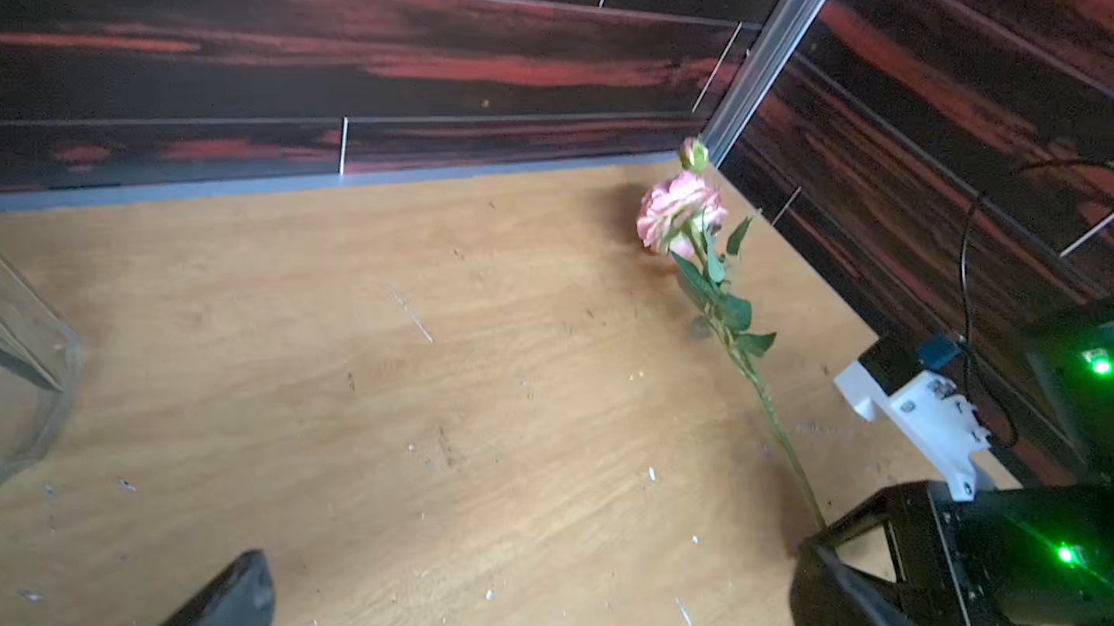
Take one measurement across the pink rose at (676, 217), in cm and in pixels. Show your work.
True span ~ 7.5 cm
Opposite edges: (650, 249), (706, 183)
Span in the image = sqrt((706 - 650)**2 + (249 - 183)**2) = 87 px
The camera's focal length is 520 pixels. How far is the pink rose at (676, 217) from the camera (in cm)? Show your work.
Depth = focal length * true span / span in the image = 520 * 7.5 / 87 = 44.8 cm
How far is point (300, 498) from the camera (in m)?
0.28
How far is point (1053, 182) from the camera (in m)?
0.47
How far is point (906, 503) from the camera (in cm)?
27.3
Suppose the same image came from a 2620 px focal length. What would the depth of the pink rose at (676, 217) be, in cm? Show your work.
Depth = focal length * true span / span in the image = 2620 * 7.5 / 87 = 225.9 cm
